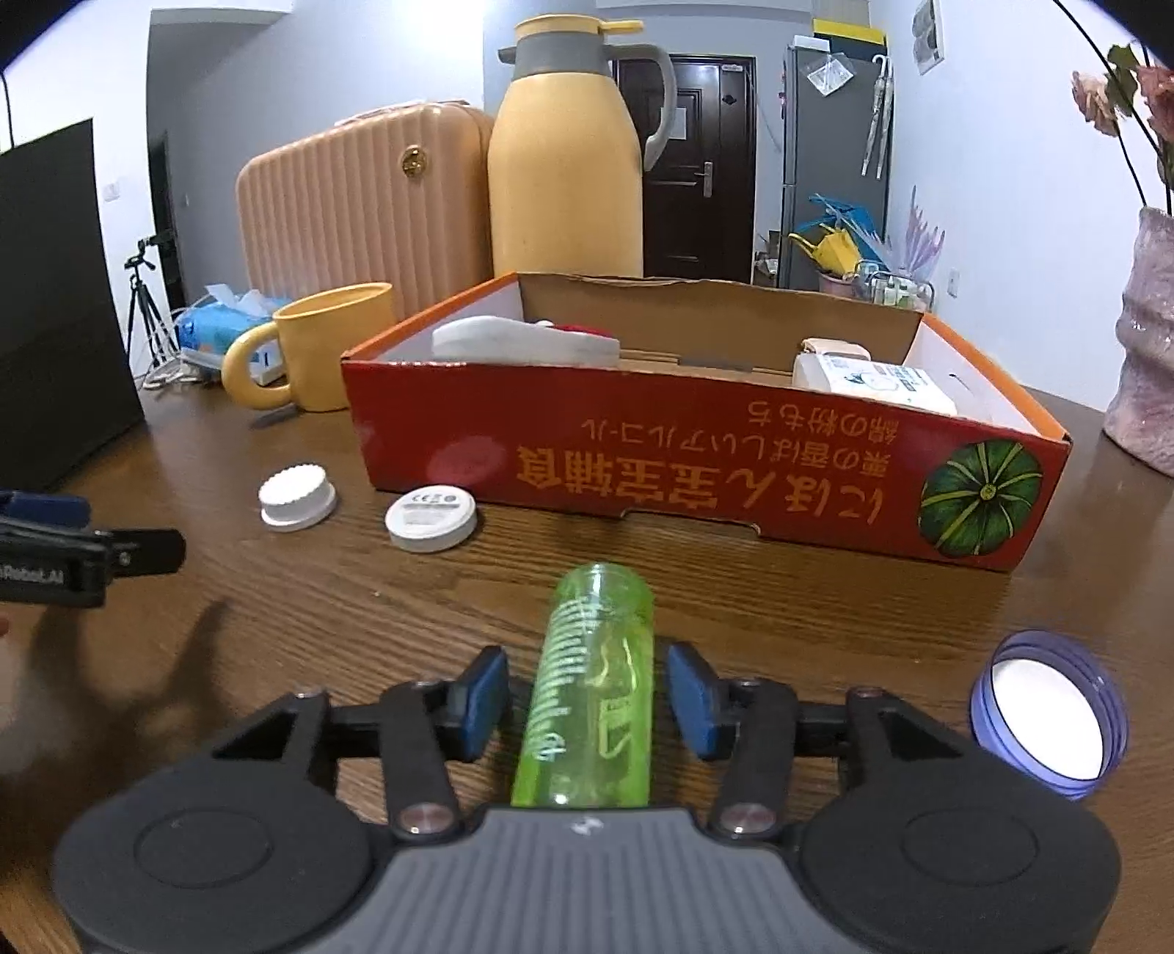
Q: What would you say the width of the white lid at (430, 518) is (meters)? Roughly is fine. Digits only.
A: 0.04
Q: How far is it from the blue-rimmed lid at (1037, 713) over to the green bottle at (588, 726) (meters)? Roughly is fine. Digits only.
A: 0.16
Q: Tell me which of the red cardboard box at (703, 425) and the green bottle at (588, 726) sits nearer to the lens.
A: green bottle
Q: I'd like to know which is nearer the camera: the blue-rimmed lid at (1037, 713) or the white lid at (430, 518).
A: blue-rimmed lid
